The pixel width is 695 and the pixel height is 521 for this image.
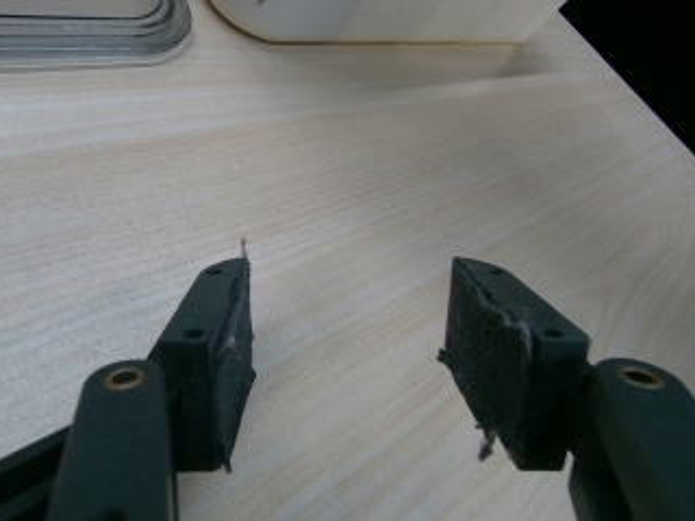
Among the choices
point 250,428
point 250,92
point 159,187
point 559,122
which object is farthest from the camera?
point 559,122

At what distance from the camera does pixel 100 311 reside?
0.11 m

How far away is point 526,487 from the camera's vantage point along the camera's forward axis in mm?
151

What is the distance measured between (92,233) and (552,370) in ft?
0.36

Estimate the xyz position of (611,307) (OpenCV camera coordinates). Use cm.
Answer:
(12.8, 2.3, 23.8)

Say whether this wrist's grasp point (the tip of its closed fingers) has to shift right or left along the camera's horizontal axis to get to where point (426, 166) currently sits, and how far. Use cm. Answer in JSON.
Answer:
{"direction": "right", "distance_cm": 3.5}

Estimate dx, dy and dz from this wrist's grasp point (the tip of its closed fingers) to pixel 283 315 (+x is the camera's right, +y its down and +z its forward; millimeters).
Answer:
(-20, 8, 22)

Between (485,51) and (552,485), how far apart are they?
0.928 feet

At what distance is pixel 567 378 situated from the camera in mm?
72

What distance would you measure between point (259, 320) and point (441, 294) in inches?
2.98

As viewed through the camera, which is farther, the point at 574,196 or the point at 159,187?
the point at 574,196

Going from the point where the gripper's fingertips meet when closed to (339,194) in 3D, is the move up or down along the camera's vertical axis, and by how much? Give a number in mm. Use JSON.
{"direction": "up", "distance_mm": 32}

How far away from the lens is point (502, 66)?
33.5 centimetres

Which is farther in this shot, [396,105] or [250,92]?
[396,105]

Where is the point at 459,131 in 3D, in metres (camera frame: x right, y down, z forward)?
(0.058, -0.068, 0.252)

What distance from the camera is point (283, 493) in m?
0.11

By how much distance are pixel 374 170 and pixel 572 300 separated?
0.11 metres

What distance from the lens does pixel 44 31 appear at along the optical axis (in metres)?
0.14

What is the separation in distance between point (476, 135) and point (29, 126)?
21.1 cm

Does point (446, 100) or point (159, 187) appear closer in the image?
point (159, 187)

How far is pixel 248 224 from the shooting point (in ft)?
0.48

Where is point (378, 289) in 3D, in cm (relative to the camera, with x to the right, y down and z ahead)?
(1.0, 1.0, 16.2)

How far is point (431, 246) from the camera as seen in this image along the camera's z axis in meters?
0.19

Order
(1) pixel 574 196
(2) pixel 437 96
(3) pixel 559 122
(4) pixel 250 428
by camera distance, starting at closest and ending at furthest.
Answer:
(4) pixel 250 428
(2) pixel 437 96
(1) pixel 574 196
(3) pixel 559 122

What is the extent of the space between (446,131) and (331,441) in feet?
0.57

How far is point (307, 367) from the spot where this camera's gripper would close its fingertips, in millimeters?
31

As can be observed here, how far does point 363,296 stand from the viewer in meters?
0.16
